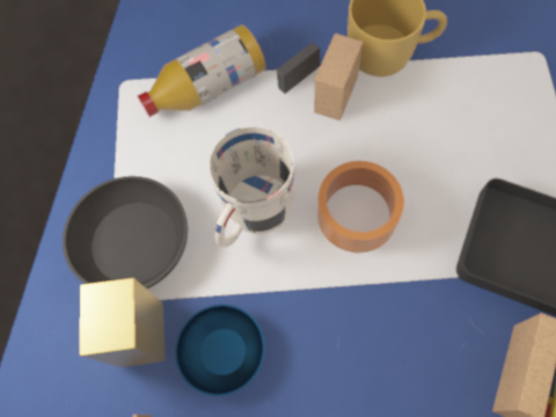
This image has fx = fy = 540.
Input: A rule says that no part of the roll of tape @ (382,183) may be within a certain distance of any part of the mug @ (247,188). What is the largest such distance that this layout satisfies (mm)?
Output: 27mm
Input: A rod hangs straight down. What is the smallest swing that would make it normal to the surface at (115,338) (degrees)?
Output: 0 degrees
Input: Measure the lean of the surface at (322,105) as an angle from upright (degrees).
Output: 0 degrees
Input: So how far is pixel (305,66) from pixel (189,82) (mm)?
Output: 147mm
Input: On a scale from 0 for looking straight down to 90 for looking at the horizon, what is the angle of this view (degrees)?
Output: 22 degrees
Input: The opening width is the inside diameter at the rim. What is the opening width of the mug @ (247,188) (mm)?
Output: 83mm
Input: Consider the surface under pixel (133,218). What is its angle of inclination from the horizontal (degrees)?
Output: 0 degrees
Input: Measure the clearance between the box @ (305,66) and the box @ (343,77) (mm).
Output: 17mm
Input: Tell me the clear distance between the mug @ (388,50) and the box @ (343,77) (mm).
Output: 6mm
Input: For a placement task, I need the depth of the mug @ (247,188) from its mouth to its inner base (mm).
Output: 108mm
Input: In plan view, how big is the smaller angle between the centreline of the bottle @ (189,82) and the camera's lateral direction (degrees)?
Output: 32 degrees
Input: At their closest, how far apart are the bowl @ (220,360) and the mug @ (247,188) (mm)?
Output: 60mm
